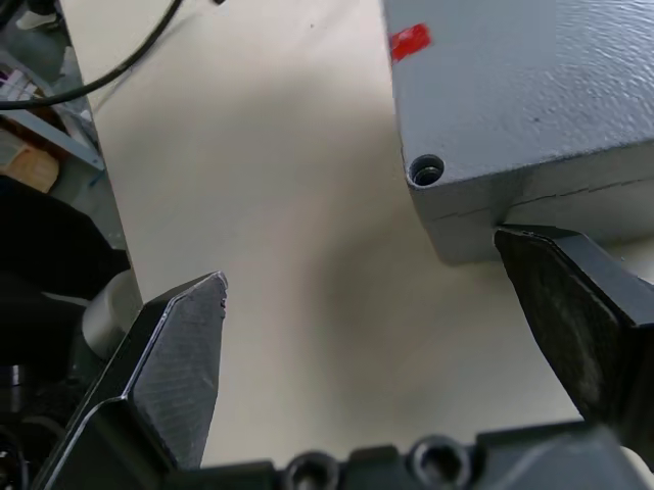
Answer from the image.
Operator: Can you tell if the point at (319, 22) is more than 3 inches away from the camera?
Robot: yes
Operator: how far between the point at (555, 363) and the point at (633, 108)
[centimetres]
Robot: ~5 centimetres
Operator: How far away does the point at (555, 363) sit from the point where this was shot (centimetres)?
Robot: ~8 centimetres
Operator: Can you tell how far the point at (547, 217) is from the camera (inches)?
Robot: ~4 inches
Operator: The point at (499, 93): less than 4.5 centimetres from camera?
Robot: no
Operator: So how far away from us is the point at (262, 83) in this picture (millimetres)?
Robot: ~207 millimetres
